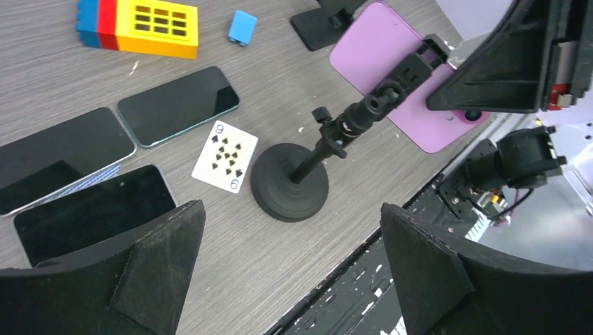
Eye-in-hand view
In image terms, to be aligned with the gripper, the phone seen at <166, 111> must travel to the right.
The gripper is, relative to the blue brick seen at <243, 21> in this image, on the right.
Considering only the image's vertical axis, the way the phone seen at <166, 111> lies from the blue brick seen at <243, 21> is down.
